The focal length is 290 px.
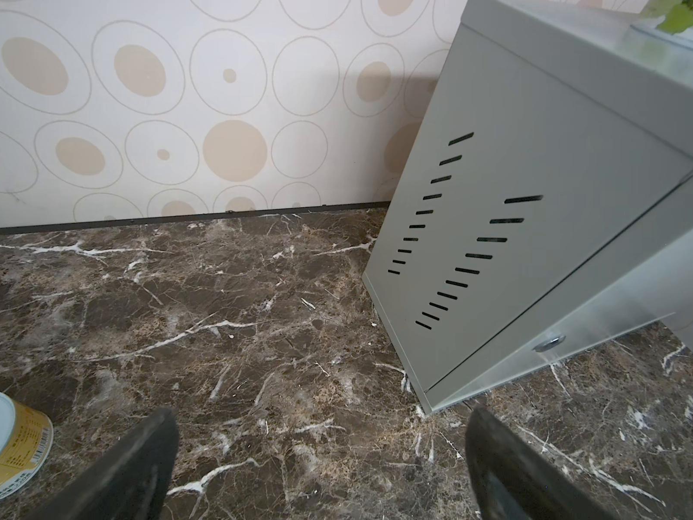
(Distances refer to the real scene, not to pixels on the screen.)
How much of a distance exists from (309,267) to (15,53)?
43.4 centimetres

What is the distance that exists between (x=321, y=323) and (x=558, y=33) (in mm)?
362

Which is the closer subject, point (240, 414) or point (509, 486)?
point (509, 486)

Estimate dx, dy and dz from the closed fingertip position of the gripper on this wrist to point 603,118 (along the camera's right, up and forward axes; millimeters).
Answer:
(151, 124, 81)

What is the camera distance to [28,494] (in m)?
0.250

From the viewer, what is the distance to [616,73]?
6.55 inches

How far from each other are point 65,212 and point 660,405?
3.157ft

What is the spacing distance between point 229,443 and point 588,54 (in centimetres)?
42.2

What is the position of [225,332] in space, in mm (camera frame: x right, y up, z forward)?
(-167, -93, 386)

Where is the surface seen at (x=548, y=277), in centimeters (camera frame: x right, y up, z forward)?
(13.9, -1.1, 21.7)

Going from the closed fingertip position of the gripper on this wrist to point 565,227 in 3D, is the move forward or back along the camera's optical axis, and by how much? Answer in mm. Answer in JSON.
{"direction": "forward", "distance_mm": 108}

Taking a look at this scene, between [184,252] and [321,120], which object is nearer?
[184,252]

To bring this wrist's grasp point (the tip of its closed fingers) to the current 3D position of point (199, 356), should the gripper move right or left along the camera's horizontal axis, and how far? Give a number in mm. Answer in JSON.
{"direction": "left", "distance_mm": 181}

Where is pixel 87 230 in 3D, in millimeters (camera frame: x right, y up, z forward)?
(-418, 44, 432)

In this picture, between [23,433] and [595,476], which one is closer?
[23,433]

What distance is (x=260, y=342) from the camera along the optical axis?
1.276 ft

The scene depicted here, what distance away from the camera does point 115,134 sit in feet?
1.293

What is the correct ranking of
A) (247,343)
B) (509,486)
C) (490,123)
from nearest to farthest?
(509,486) → (490,123) → (247,343)

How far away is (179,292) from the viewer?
1.329ft

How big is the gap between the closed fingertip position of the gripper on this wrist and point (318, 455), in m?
0.281

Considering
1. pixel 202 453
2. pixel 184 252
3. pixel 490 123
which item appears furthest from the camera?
pixel 184 252

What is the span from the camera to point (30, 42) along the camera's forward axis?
0.980 feet

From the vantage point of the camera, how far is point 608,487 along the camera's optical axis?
14.95 inches

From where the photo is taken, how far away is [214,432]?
1.035 ft

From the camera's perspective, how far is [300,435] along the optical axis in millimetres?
334

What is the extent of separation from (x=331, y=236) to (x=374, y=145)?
0.605ft

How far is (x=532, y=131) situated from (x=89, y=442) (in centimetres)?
48.1
